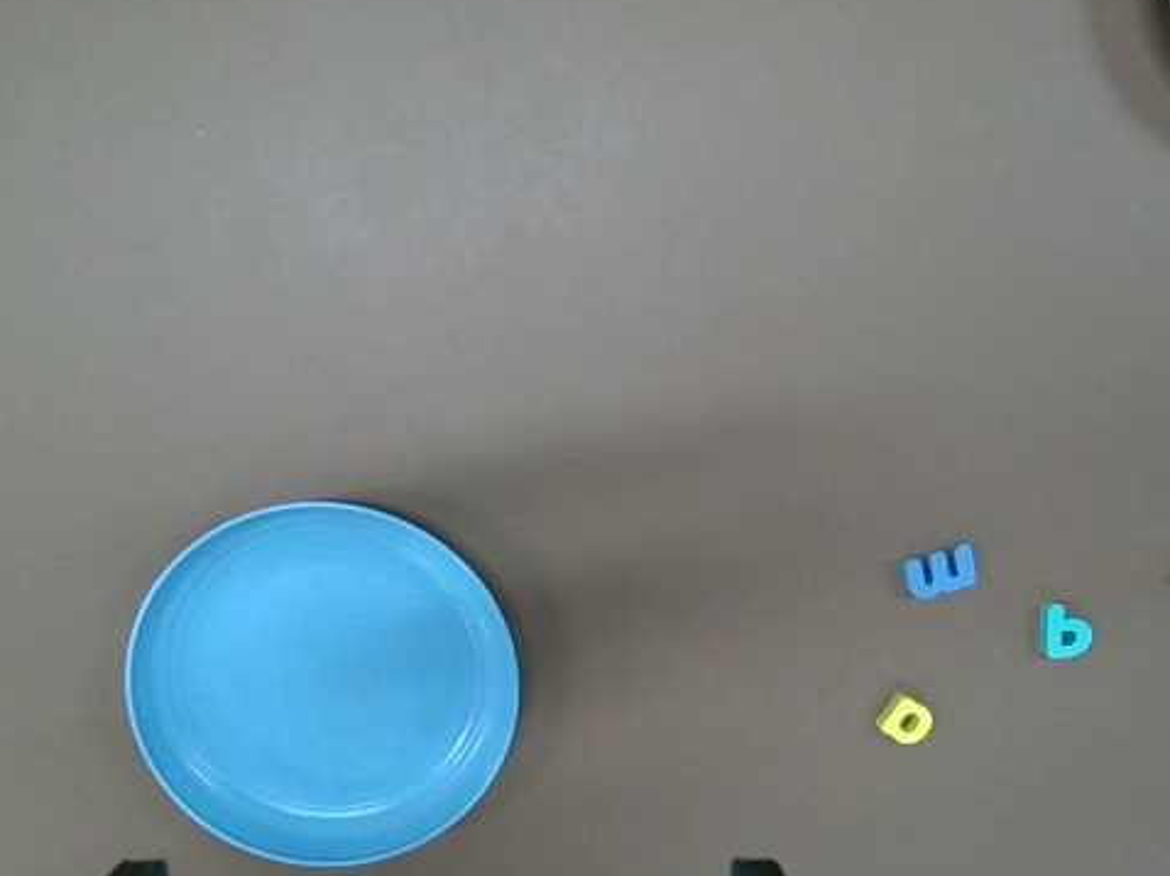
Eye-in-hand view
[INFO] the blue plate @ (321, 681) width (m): 0.20
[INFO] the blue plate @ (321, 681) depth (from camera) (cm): 50
